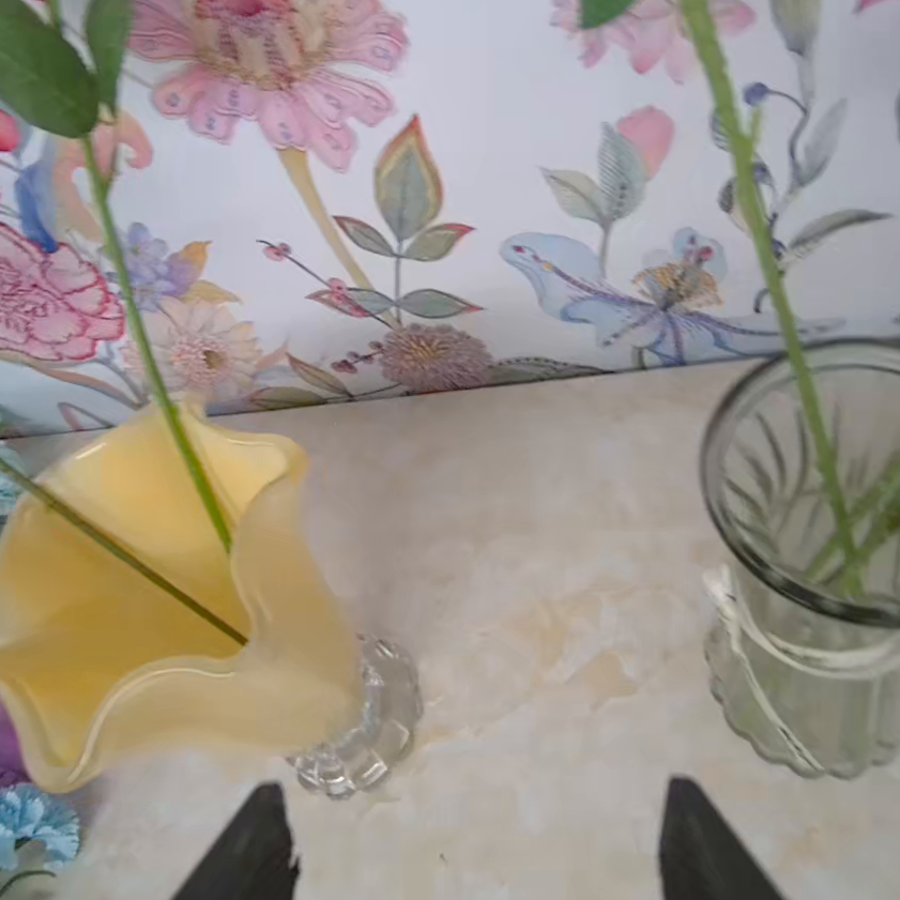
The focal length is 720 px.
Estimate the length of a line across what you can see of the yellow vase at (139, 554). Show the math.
True size ≈ 12.5 cm
Edge pixels: (118, 428), (171, 744)
Size in pixels = √((171 - 118)² + (744 - 428)²) = 320 px
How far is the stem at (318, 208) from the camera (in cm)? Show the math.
True size ≈ 9.7 cm
Edge pixels: (289, 148), (357, 286)
Size in pixels = √((357 - 289)² + (286 - 148)²) = 154 px
Distance from the camera = focal length × true size / size in pixels = 720 × 9.7 / 154 = 45.4 cm
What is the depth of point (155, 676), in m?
0.238
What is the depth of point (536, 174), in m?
0.419
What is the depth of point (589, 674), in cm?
42.9
